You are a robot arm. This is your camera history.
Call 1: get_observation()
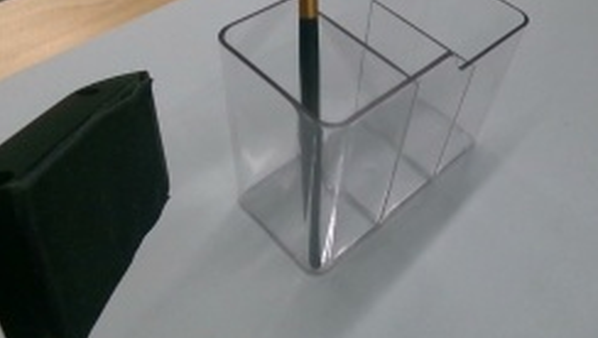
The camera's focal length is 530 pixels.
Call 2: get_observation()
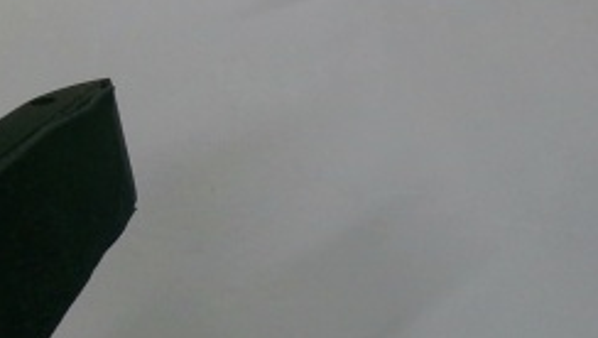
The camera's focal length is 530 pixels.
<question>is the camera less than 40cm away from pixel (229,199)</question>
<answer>yes</answer>
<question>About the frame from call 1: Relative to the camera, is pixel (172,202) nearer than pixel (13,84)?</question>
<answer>yes</answer>
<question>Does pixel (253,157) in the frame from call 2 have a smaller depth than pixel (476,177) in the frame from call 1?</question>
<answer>yes</answer>
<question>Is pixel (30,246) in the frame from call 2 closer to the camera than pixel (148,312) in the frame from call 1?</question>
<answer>yes</answer>
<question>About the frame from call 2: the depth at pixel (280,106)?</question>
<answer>about 25.2cm</answer>
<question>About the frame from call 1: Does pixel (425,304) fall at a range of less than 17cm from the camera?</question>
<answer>no</answer>
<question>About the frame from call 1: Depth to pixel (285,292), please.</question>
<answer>about 23.9cm</answer>
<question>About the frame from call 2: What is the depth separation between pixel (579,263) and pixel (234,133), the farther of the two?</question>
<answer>about 3.2cm</answer>
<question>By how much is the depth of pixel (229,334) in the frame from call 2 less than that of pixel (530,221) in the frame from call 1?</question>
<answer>7.0cm</answer>
